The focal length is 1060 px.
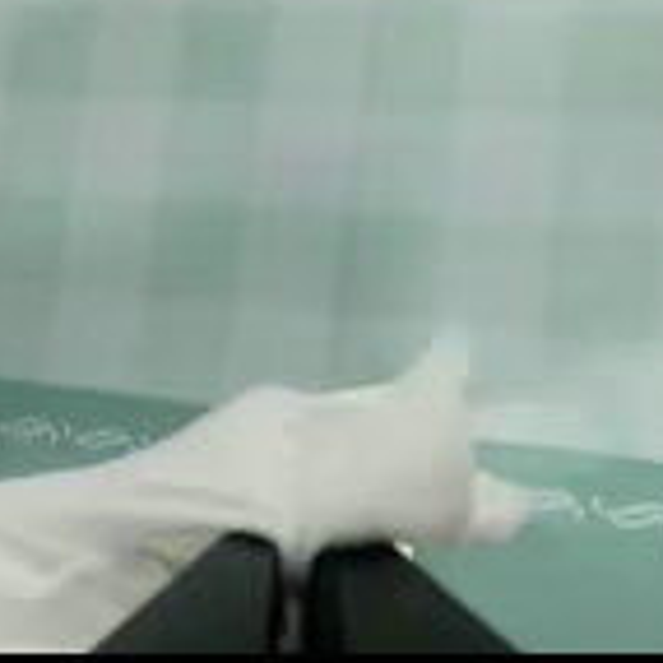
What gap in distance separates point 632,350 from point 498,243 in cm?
6.4

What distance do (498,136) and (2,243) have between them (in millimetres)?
218

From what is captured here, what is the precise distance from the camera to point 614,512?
1.292 ft

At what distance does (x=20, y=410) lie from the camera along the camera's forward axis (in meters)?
0.46

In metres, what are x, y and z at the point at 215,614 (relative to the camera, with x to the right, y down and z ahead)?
(-0.015, 0.038, 0.141)

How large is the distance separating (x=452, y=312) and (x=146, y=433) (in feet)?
0.44

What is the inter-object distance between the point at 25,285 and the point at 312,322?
0.13 meters

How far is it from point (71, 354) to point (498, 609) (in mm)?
203

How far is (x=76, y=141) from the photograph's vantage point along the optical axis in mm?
460

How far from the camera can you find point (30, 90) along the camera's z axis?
0.47 metres

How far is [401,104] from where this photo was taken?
43.2 cm

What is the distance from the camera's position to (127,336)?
446mm

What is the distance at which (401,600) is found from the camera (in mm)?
148

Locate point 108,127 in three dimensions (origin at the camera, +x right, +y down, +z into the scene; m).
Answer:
(-0.097, -0.089, 0.457)

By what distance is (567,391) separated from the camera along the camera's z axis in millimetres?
402

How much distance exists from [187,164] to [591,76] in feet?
0.55

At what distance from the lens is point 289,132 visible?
440 mm

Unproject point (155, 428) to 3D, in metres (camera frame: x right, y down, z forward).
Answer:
(-0.073, 0.040, 0.438)
